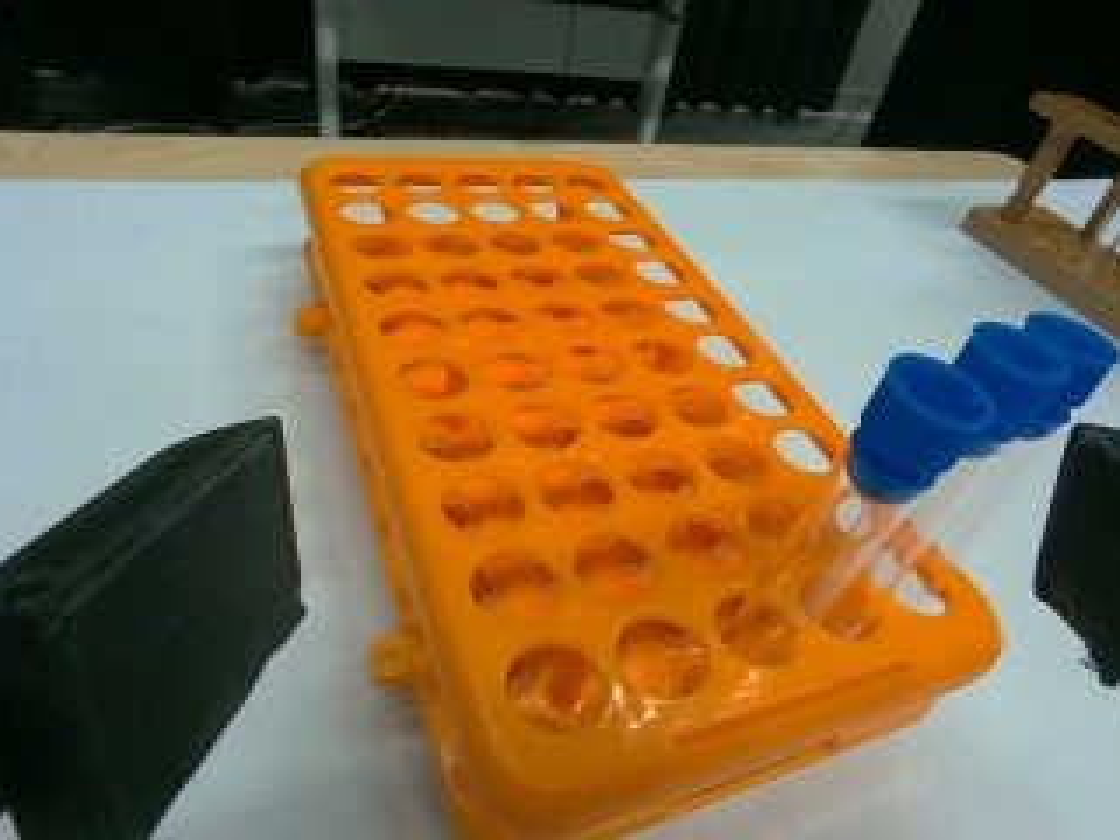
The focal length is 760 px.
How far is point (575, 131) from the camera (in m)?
2.118
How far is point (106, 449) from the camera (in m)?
0.219
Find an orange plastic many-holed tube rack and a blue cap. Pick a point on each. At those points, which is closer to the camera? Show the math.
Orange plastic many-holed tube rack: pixel (596, 442), depth ≈ 18.9 cm
Blue cap: pixel (925, 411), depth ≈ 10.6 cm
Depths: 10.6 < 18.9
Answer: blue cap
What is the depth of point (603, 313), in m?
0.235
